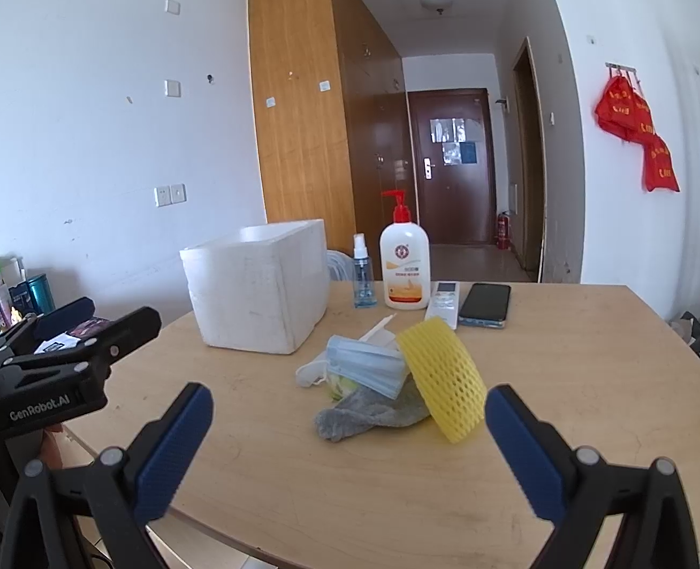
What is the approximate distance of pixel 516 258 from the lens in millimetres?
3367

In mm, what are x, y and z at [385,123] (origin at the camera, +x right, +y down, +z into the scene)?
(308, -1396, 2592)

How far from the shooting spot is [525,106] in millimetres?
2331

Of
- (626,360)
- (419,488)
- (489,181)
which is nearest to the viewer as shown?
(419,488)

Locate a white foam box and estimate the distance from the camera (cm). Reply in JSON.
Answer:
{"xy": [257, 286], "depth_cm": 42.0}

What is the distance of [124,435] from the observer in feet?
0.94

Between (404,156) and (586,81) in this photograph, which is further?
(404,156)

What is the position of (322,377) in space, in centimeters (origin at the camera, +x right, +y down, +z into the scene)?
(-3.2, 11.0, 37.7)

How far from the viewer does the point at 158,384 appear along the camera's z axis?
15.32 inches

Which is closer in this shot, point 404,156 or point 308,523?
point 308,523

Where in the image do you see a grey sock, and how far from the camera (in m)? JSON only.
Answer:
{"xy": [364, 412], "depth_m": 0.302}

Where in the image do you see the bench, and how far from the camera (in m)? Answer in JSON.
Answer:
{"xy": [588, 382], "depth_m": 0.294}

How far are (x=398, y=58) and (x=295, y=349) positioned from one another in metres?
4.10

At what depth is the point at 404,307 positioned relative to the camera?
21.63 inches

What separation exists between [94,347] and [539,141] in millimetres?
3185

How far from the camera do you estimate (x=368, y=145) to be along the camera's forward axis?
2.10 meters

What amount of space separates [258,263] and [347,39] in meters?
1.99

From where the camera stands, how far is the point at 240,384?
15.29 inches

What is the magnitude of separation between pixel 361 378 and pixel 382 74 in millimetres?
2999

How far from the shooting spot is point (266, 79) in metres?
1.70

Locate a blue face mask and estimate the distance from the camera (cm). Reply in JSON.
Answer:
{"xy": [366, 364], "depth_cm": 31.4}

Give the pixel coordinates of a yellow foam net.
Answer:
(447, 377)
